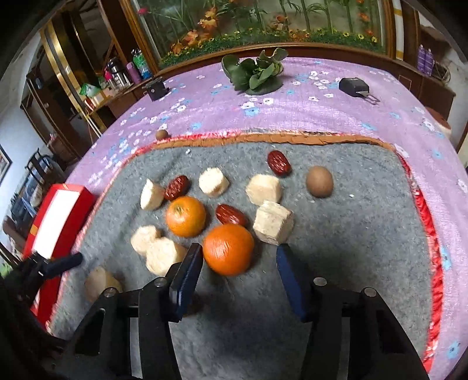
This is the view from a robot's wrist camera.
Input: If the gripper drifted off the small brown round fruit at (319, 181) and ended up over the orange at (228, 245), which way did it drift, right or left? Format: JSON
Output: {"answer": "left"}
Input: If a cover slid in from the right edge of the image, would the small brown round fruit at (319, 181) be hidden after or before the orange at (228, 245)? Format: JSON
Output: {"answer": "before"}
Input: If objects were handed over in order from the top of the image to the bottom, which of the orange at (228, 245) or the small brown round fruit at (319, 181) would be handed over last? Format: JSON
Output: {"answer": "the orange"}
